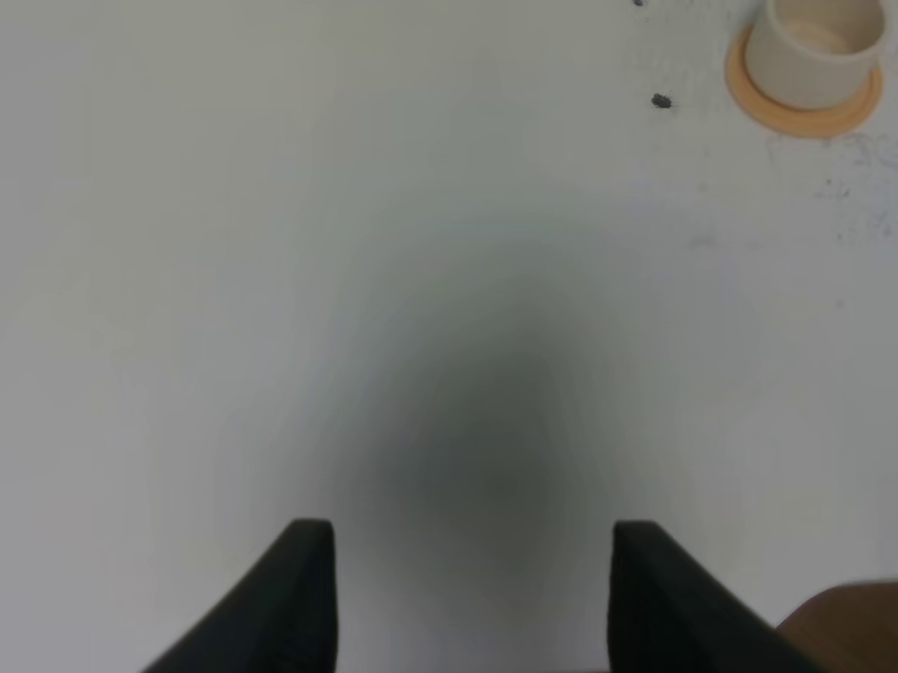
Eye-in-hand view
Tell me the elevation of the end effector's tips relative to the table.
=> The fingertips are 168 millimetres off the table.
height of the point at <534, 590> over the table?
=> Relative to the table, the height of the point at <534, 590> is 0 millimetres.
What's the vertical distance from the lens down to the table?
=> The lens's height over the table is 293 millimetres.
